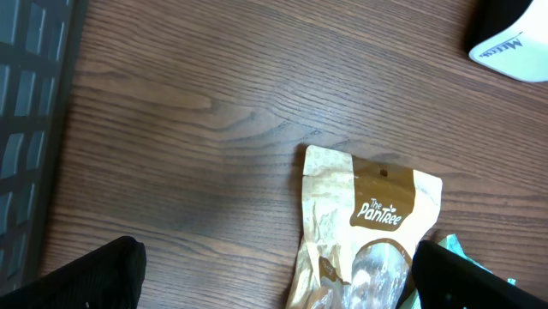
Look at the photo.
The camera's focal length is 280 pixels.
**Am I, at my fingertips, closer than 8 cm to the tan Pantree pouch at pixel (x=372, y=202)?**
no

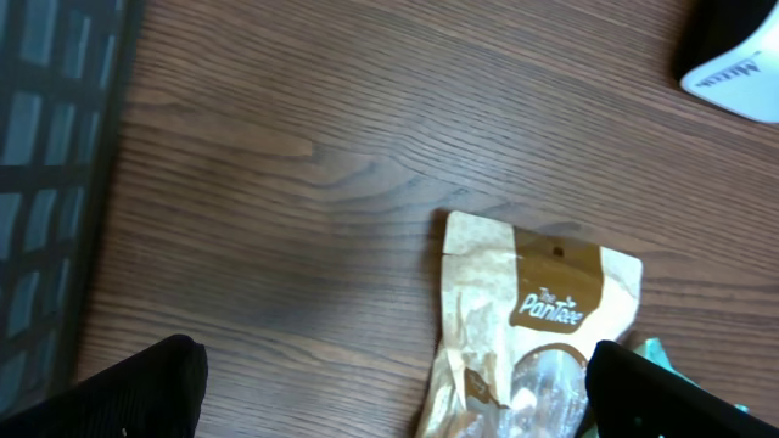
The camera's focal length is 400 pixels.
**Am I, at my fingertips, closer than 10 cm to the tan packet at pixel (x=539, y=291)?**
no

